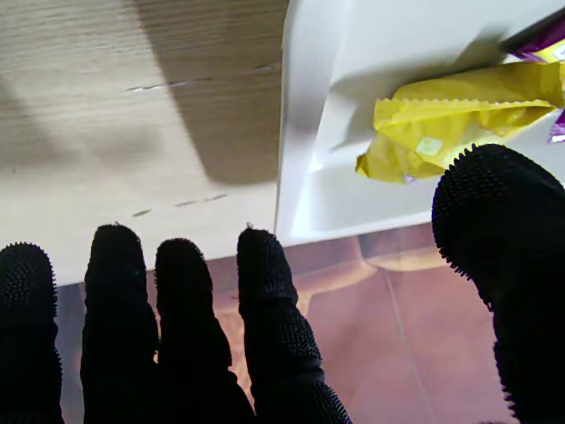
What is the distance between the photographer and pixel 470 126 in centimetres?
15.9

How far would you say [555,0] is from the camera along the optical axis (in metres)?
0.14

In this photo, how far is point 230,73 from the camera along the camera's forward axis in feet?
0.46

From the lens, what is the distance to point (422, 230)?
0.75 metres

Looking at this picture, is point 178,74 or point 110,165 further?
point 110,165

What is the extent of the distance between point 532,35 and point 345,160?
0.321 feet

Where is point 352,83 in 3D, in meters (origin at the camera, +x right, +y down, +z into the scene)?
(0.026, -0.049, 0.163)

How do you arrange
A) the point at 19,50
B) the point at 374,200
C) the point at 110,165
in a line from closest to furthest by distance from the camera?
1. the point at 19,50
2. the point at 110,165
3. the point at 374,200

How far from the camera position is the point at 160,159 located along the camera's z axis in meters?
0.19

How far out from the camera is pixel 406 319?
28.12 inches

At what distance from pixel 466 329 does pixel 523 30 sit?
0.66 meters

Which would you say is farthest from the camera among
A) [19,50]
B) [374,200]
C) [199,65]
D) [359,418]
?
[359,418]

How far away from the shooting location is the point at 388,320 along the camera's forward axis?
0.71 m

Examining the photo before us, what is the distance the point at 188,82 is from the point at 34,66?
49mm

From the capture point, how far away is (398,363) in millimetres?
695

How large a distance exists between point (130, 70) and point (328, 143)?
11.0 cm

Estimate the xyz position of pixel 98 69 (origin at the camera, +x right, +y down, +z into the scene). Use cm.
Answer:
(-5.7, -4.4, 12.1)

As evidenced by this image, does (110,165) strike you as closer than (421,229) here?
Yes

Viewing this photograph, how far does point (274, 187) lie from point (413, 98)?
4.92 inches

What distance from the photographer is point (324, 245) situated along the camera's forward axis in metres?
0.72

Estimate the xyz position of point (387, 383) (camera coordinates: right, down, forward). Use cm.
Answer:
(17.0, 28.3, 68.4)

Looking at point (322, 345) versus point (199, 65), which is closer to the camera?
point (199, 65)

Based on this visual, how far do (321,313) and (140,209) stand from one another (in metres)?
0.51
